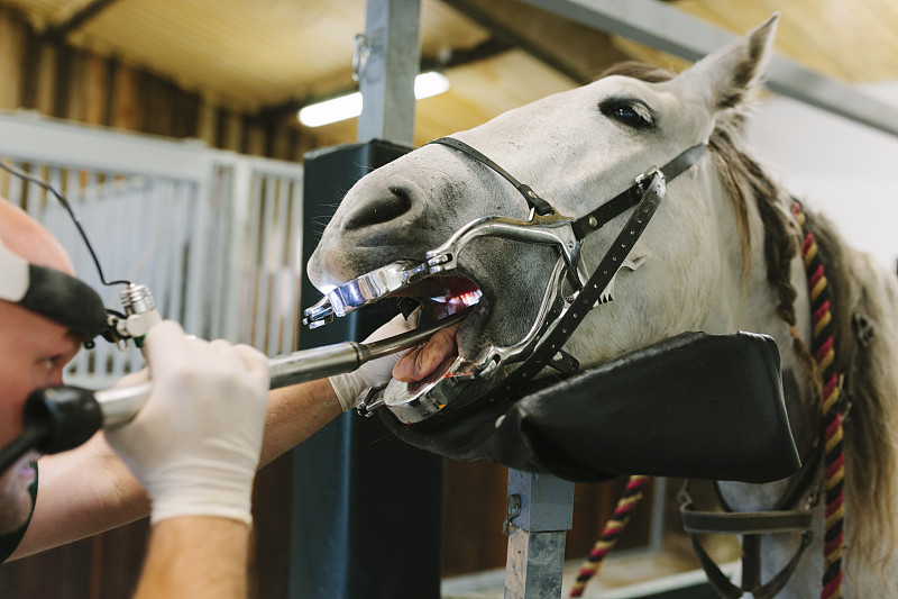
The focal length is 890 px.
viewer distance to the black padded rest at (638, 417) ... 798 mm
